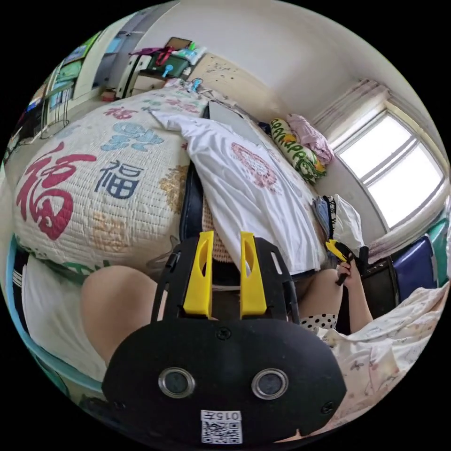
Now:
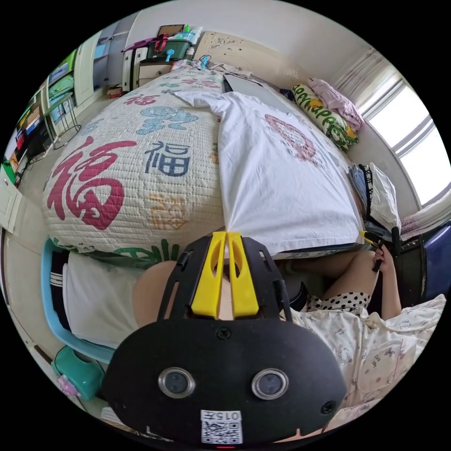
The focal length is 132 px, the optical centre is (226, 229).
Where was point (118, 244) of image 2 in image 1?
[66, 258]
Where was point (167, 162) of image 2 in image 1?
[116, 183]
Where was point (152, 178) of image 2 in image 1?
[99, 197]
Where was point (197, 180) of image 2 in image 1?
[139, 205]
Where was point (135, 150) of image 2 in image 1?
[93, 166]
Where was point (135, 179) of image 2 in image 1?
[84, 196]
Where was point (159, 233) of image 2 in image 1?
[100, 253]
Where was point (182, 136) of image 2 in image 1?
[141, 157]
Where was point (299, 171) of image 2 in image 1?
[254, 202]
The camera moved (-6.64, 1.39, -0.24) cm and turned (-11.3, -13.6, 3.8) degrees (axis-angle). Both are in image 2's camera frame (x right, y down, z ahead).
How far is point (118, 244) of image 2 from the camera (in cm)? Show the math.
In image 1: (66, 258)
Lens distortion: too large to triangulate
Depth by eye ≈ 26.8 cm
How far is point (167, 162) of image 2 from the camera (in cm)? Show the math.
In image 1: (116, 183)
Lens distortion: too large to triangulate
Depth by eye ≈ 25.9 cm
